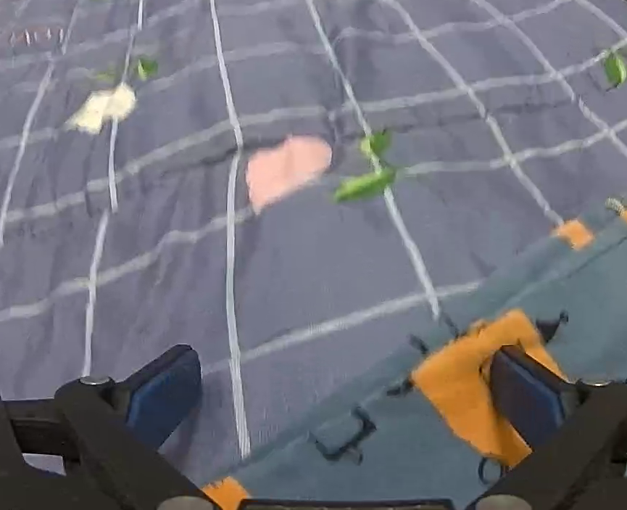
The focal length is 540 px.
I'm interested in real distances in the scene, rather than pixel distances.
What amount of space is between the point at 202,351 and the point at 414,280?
2.97 inches

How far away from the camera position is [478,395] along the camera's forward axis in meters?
0.15

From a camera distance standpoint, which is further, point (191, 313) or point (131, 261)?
point (131, 261)

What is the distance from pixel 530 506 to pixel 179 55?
12.97 inches

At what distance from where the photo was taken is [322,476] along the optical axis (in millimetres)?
135

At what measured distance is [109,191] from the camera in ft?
0.81

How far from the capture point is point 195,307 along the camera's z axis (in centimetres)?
18.9

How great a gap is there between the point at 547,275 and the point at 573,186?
7.1 centimetres

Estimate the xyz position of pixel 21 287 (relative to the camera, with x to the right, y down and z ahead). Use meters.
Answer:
(-0.128, 0.016, 0.214)

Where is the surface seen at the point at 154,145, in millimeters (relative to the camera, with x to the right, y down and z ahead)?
(-81, -55, 264)

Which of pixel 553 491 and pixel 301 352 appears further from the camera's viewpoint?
pixel 301 352

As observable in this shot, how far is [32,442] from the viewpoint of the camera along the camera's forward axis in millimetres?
89

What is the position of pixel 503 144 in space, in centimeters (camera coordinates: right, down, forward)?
(9.3, -5.4, 25.1)

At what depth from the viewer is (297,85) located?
0.28 metres

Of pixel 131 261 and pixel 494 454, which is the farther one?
pixel 131 261

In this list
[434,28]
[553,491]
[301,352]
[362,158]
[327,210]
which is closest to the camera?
[553,491]

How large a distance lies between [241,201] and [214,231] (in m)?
0.02

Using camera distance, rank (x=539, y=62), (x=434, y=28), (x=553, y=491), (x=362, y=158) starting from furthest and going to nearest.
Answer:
(x=434, y=28)
(x=539, y=62)
(x=362, y=158)
(x=553, y=491)

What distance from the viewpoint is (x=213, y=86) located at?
0.29 meters

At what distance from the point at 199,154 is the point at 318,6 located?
180 mm

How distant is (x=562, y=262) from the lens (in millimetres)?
183

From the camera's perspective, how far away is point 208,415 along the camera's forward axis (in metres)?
0.16

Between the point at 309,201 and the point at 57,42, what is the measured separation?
30.7cm
